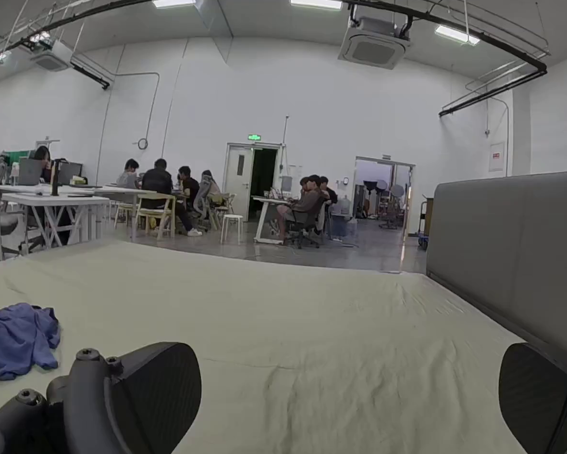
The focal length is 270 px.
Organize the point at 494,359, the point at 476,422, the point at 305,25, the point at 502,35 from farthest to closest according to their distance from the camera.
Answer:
the point at 305,25 → the point at 502,35 → the point at 494,359 → the point at 476,422

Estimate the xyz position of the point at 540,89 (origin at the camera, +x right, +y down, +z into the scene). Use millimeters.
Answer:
(6859, -3869, 4488)

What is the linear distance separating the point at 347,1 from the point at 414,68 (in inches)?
189.06

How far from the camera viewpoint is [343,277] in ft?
4.10

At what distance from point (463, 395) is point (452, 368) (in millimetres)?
105

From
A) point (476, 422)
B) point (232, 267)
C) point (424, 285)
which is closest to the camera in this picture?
point (476, 422)

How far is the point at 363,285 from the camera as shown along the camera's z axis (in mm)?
1139

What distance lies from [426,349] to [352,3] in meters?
4.23

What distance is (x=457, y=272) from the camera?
3.293ft

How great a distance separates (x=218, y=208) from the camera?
19.548 ft

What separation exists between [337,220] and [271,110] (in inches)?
136.80

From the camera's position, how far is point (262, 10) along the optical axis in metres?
5.43

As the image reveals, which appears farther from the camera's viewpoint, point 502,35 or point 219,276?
point 502,35

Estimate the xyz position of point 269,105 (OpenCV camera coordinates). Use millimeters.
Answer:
(-477, -3229, 6932)

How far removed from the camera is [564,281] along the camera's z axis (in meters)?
0.42

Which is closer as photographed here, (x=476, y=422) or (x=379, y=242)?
(x=476, y=422)

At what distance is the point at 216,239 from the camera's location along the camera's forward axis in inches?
182.53

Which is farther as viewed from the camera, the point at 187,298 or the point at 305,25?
the point at 305,25

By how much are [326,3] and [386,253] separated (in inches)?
217.76

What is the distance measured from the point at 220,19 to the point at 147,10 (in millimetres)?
2185

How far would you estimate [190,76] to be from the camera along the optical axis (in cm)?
695.5

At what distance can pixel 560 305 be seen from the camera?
1.402 feet

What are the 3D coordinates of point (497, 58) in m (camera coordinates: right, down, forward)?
(5.405, -4.551, 4.719)
